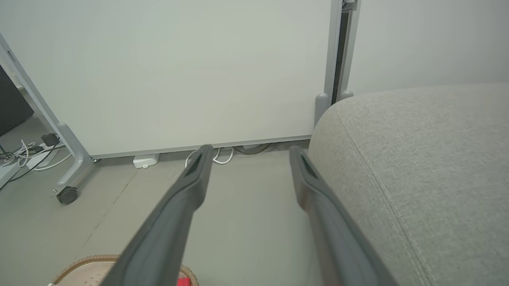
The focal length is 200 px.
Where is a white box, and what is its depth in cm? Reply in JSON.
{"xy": [145, 161], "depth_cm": 80.9}
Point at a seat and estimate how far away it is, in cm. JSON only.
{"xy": [429, 159], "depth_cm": 19.8}
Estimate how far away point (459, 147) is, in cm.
19.6
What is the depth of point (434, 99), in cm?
28.5
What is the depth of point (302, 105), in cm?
65.7
